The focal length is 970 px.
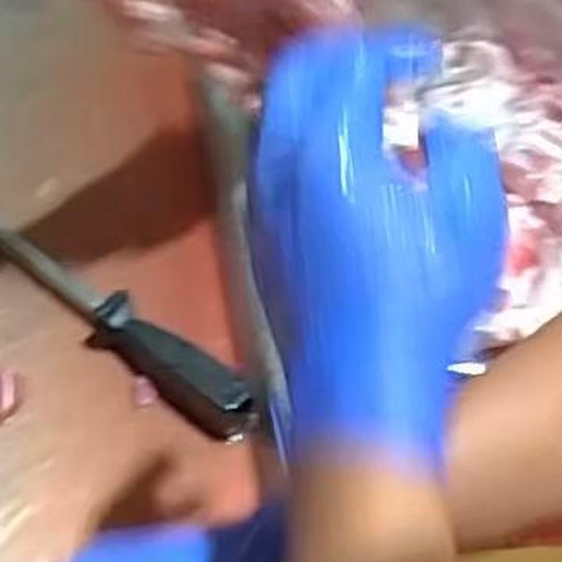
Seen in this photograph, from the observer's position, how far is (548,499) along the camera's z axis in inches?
15.98

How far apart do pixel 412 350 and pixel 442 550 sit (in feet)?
0.182

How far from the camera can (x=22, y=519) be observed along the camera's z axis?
22.70 inches

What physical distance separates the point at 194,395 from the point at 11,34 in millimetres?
407

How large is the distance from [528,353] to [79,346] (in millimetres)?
336

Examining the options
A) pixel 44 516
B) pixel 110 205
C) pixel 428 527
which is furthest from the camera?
pixel 110 205

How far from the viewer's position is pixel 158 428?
24.11 inches

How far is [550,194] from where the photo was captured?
115.6 centimetres

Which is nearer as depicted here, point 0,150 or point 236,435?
point 236,435

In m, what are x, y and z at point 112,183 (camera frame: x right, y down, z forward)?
(-0.129, -0.075, 0.735)

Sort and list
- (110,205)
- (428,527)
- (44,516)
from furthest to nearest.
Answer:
(110,205)
(44,516)
(428,527)

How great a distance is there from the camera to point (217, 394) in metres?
0.605

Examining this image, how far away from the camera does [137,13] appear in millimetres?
520

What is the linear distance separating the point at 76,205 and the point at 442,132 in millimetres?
444

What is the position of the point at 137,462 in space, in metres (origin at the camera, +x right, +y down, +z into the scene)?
(-0.088, 0.109, 0.601)

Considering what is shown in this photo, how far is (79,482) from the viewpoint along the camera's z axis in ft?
1.938

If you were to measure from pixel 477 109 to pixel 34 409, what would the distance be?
2.428 ft

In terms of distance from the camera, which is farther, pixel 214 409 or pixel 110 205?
pixel 110 205

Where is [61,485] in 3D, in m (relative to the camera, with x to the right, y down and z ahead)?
(-0.132, 0.121, 0.589)

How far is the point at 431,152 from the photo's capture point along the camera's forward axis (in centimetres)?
33.7

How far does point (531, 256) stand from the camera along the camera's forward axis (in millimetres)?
1129

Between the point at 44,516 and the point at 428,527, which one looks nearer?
the point at 428,527

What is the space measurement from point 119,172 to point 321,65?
425 millimetres
